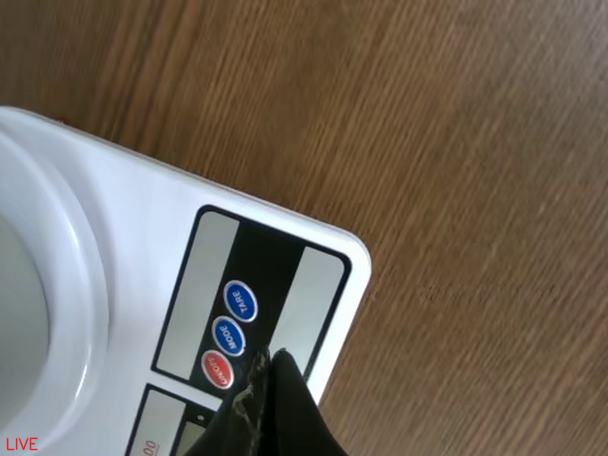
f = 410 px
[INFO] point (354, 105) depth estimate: 14.8 cm
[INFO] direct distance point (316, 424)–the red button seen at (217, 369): 9.7 cm
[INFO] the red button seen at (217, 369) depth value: 15.0 cm
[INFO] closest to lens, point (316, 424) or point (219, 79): point (316, 424)
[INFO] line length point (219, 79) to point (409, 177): 8.1 cm
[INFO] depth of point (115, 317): 15.3 cm
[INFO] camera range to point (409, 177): 14.6 cm
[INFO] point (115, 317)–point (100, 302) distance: 1.3 cm
